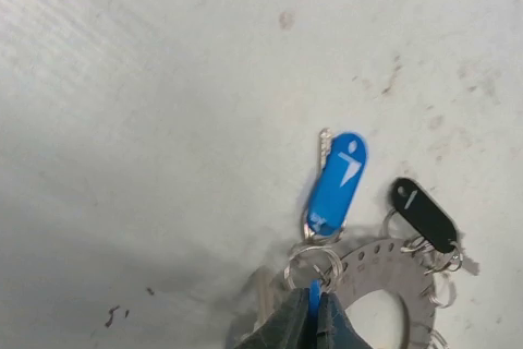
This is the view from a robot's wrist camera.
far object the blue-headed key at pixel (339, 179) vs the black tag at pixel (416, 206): The black tag.
